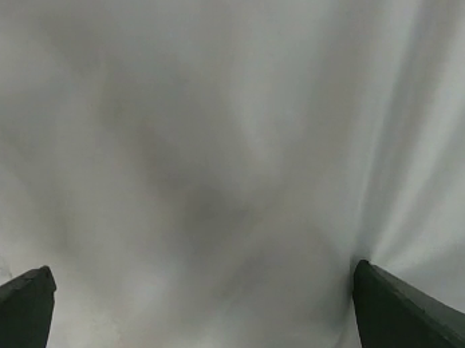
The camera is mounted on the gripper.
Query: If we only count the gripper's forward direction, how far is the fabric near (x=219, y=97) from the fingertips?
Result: around 2.8 cm
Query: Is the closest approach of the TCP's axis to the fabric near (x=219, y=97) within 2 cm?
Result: no
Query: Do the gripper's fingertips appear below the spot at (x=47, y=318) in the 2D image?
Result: no
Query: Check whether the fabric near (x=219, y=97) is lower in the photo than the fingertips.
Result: no
